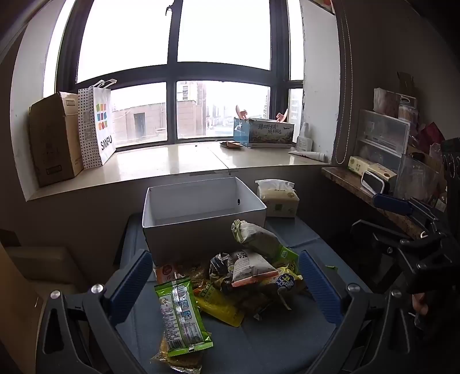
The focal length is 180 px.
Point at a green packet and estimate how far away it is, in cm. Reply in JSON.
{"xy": [181, 314], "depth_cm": 25.0}
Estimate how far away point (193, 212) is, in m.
0.596
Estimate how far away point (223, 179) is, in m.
0.576
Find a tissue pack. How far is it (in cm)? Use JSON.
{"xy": [277, 198], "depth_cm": 56.1}
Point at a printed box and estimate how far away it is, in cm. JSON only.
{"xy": [263, 132], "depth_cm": 92.7}
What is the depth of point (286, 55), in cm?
88.3
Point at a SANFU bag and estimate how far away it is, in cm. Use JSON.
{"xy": [98, 127], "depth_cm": 64.0}
